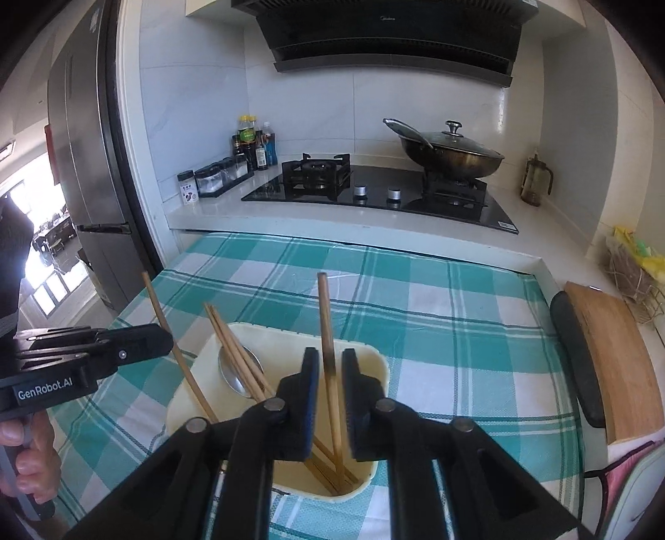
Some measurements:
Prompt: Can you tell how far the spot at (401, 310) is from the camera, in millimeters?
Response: 401 mm.

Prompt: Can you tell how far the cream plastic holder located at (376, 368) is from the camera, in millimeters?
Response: 195 mm.

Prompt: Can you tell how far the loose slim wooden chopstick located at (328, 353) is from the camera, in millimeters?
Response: 124 mm.

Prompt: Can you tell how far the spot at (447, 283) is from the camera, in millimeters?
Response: 445 mm.

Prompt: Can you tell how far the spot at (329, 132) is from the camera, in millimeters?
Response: 912 mm.

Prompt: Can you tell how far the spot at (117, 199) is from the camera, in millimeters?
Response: 606 mm.

